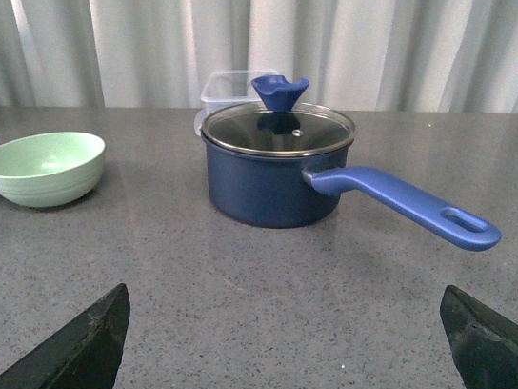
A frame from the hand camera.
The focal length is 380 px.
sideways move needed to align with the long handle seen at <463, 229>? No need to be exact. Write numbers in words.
One hundred twenty-four millimetres right
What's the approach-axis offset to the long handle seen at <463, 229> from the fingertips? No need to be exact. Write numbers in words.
One hundred nineteen millimetres
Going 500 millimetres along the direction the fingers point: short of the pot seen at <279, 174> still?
No
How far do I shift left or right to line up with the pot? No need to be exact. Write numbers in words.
Twenty-two millimetres right
